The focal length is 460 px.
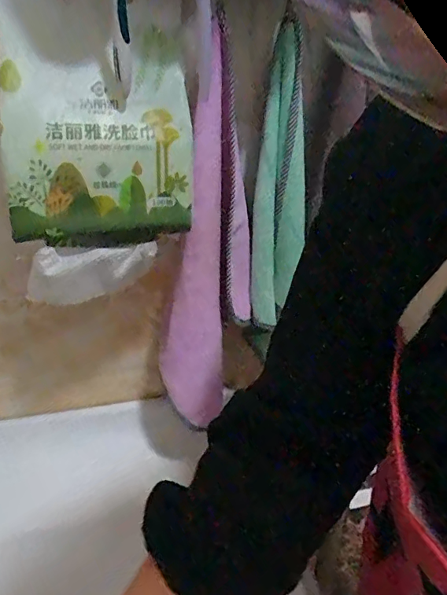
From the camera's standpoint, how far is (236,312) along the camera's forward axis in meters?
0.514

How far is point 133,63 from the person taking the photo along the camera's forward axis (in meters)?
0.361

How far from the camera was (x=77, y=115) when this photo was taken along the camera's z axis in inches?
14.45

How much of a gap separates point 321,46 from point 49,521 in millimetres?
573

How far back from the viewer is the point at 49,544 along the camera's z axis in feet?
1.711

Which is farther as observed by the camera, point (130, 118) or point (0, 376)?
point (0, 376)

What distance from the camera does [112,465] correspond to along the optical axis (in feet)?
1.859

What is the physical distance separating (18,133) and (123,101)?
0.088m

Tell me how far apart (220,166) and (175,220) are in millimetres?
79

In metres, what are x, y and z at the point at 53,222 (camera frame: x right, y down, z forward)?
(-0.144, -0.064, 0.388)

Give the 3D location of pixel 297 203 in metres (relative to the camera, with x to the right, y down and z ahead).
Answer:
(0.078, -0.099, 0.483)

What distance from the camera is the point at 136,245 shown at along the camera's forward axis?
0.420 meters

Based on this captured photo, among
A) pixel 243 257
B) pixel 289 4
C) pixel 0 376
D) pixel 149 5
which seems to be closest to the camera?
pixel 149 5

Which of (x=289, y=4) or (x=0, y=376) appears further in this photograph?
(x=0, y=376)

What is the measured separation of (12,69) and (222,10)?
183 mm

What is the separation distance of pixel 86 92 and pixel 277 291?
0.911 feet

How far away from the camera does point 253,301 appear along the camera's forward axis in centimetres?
52.2

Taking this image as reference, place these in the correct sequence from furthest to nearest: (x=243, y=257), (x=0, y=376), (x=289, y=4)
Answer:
(x=0, y=376) → (x=243, y=257) → (x=289, y=4)

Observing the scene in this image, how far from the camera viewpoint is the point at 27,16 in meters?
0.357

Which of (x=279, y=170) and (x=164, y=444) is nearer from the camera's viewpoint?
(x=279, y=170)

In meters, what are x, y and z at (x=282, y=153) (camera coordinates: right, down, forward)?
(0.060, -0.146, 0.462)

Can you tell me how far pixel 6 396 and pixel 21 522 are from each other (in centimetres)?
14.1

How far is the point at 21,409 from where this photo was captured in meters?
0.583
